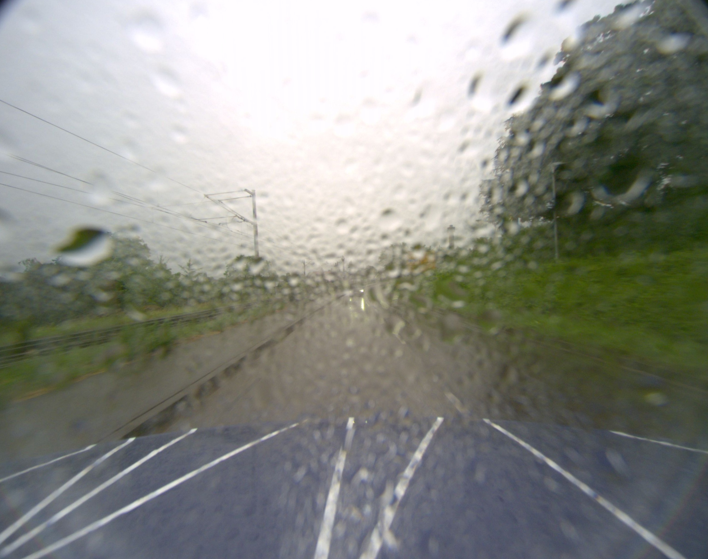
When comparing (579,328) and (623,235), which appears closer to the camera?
(579,328)

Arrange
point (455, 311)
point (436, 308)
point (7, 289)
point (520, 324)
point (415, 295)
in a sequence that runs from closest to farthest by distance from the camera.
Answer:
point (520, 324)
point (455, 311)
point (436, 308)
point (415, 295)
point (7, 289)

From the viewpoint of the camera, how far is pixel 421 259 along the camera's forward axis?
95.2 ft

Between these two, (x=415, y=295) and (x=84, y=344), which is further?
(x=415, y=295)

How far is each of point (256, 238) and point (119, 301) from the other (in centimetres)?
2792

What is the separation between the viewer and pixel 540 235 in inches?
795

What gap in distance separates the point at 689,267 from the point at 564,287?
2.67 metres

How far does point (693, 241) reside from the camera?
9964 mm

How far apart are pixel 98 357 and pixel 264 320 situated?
5.79 meters

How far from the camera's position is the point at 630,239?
475 inches

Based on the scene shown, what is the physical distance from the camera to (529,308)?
28.4 ft

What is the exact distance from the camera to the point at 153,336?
553 cm

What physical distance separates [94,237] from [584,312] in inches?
2961

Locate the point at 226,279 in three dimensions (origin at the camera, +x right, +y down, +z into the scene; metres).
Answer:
(-31.89, 0.09, 65.43)

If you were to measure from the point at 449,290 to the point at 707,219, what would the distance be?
1001 cm

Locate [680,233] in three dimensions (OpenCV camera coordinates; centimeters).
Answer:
(1254, -174, 1023)

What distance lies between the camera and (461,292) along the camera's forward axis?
607 inches

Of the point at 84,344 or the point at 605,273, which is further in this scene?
the point at 84,344

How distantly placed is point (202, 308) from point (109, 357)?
19.2 meters

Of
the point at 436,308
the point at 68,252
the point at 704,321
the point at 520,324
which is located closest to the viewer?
the point at 704,321

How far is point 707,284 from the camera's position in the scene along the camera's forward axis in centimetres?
543

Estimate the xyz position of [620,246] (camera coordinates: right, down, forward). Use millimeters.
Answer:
(12455, -1549, 12421)

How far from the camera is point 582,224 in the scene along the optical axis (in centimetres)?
1780
